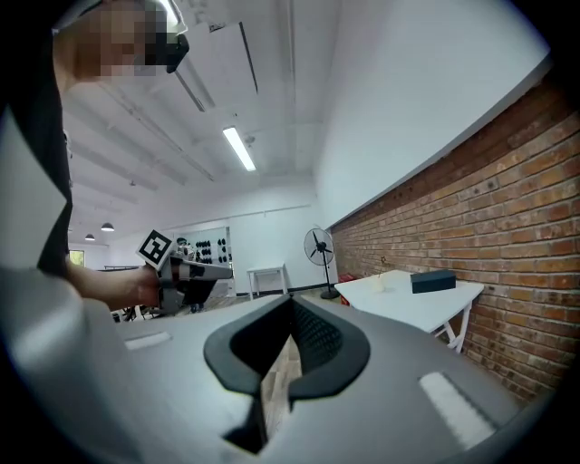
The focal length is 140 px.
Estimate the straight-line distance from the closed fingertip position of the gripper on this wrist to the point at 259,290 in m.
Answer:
3.659

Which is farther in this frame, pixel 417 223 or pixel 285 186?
pixel 285 186

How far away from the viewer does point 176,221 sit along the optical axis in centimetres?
370.8

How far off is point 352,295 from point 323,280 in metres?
2.674

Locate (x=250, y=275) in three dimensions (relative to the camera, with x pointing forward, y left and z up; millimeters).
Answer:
(2993, 951, -1023)

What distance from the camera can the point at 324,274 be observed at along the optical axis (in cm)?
329.1

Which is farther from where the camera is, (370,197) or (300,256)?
(300,256)

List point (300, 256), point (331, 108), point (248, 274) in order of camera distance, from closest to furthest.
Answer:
point (331, 108) < point (248, 274) < point (300, 256)

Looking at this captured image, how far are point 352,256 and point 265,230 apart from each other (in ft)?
7.260

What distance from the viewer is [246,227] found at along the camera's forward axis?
3523 mm

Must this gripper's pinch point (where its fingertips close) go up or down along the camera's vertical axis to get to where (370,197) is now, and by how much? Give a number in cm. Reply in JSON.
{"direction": "up", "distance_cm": 36.1}

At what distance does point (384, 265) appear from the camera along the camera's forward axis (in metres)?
1.220

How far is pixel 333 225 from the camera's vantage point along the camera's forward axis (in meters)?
2.620

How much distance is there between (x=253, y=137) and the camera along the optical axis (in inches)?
75.05

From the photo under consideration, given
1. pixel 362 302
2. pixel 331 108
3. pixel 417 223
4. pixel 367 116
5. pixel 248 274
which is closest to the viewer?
pixel 362 302

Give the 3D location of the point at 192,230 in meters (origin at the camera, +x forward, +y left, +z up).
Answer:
(3.702, 3.083, 0.003)

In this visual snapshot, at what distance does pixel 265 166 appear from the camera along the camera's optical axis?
10.728ft

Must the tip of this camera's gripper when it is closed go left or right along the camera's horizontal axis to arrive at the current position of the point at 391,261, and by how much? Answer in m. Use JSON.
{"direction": "right", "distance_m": 0.943}

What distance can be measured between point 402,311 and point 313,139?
2.937 metres

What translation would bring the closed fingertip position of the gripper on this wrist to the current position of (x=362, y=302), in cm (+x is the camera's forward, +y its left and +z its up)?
(55.1, -40.1, -34.4)

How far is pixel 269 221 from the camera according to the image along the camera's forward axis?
350.2 cm

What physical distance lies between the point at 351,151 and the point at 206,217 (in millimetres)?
3974

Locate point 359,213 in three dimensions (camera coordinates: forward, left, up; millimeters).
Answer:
(1671, -880, 226)

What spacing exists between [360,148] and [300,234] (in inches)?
99.02

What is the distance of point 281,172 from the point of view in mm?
3618

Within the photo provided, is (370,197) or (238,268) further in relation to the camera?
(238,268)

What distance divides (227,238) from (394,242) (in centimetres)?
373.6
